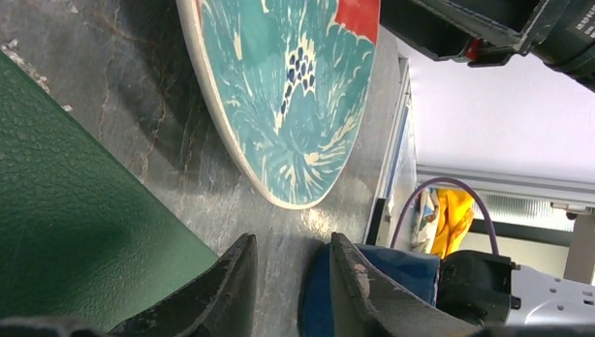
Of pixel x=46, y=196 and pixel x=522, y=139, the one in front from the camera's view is pixel x=46, y=196.
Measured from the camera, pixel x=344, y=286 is 97mm away.
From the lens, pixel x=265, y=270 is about 230mm away.
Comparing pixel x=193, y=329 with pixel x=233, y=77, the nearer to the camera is pixel x=193, y=329.
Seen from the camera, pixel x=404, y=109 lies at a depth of 612mm.
